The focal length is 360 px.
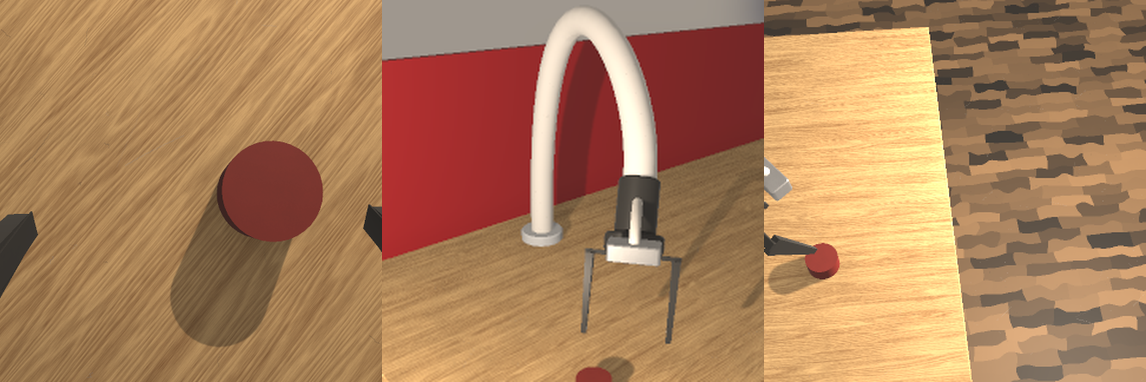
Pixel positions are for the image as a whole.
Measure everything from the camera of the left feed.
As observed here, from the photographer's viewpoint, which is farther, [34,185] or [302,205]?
[34,185]

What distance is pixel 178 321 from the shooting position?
199 millimetres

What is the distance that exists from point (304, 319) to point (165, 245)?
87 mm

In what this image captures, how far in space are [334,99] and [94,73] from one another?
13.9 cm

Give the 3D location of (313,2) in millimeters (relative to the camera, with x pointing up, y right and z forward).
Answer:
(111, 72, 215)

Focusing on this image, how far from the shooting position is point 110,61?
0.684 ft

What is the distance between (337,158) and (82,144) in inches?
5.72

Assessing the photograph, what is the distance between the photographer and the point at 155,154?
20.5 cm

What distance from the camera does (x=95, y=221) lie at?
0.202m

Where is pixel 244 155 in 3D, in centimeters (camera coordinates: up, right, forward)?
(1.8, 2.6, 18.1)

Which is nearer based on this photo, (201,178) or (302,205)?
(302,205)

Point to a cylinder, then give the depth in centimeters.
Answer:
(270, 191), 18.0 centimeters

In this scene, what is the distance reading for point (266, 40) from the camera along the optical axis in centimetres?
21.2

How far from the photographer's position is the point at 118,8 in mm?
211

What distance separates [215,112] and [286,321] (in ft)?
0.403

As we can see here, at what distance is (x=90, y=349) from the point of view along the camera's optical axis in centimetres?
19.7

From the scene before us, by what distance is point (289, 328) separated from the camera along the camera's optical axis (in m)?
0.201
